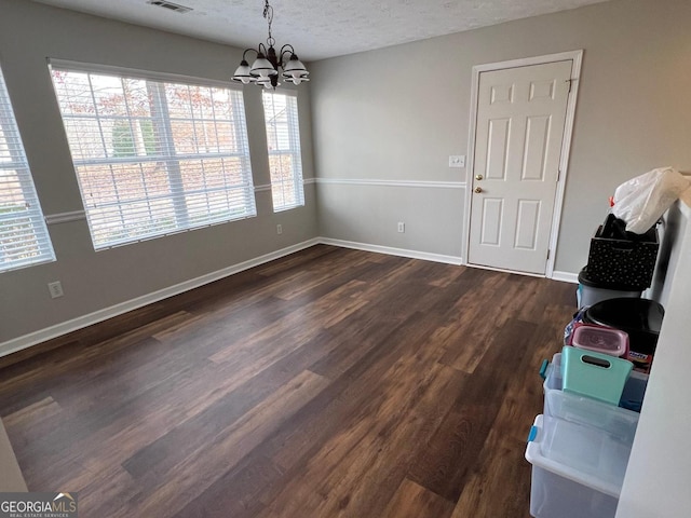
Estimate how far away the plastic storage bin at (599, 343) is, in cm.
148.5
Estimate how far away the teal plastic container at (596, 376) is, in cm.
127.1
